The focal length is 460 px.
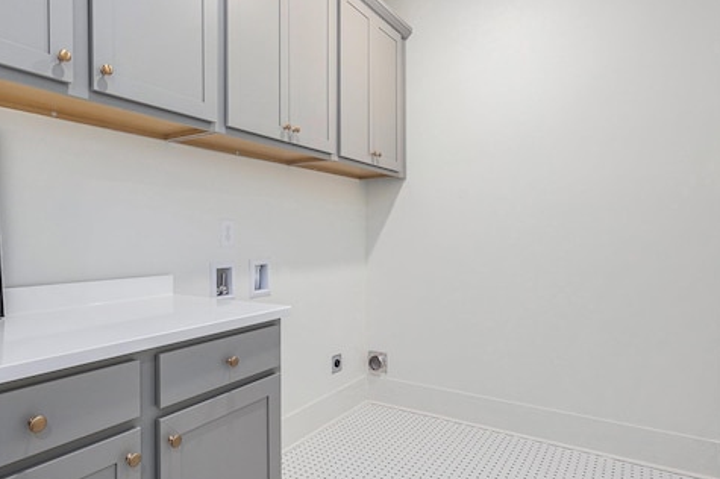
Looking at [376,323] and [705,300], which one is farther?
[376,323]

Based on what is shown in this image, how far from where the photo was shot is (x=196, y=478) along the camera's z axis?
1164mm

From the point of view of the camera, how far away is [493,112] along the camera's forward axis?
2.63 m

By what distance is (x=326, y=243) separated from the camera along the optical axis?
8.77ft

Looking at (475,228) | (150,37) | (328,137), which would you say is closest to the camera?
(150,37)

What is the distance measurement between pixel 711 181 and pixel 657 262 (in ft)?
1.39

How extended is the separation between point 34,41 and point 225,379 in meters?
0.97

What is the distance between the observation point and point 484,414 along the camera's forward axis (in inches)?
105

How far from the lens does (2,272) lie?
4.06ft

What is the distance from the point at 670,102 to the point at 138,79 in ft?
7.50

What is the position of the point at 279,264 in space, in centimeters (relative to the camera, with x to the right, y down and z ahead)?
(-41, 13, 229)

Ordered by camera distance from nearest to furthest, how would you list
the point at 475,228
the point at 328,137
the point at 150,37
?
the point at 150,37, the point at 328,137, the point at 475,228

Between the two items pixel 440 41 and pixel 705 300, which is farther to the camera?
pixel 440 41

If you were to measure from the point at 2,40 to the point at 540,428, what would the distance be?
276 centimetres

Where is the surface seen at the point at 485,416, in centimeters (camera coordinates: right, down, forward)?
(71, 101, 266)

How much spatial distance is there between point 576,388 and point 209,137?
2180 mm

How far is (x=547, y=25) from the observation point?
249 centimetres

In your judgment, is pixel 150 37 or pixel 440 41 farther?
pixel 440 41

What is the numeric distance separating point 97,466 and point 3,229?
0.75m

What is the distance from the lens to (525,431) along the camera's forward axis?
2554 millimetres

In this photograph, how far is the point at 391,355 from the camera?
297 centimetres

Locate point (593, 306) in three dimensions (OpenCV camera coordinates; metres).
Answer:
(1.19, 0.34, 2.41)

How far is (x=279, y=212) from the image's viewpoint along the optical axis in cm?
230
